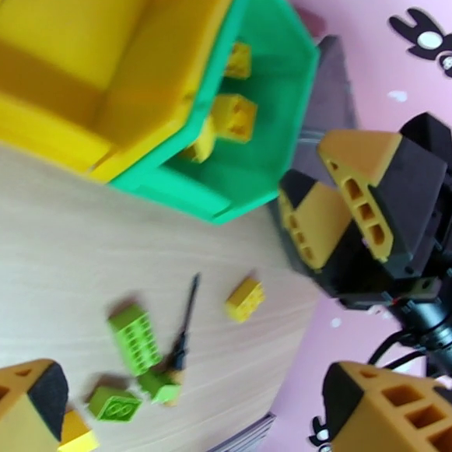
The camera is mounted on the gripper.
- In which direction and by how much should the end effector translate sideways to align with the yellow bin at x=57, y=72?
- For the yellow bin at x=57, y=72: 8.6 centimetres to the left.
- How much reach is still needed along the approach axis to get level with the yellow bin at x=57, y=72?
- 14.3 centimetres in the pointing direction.
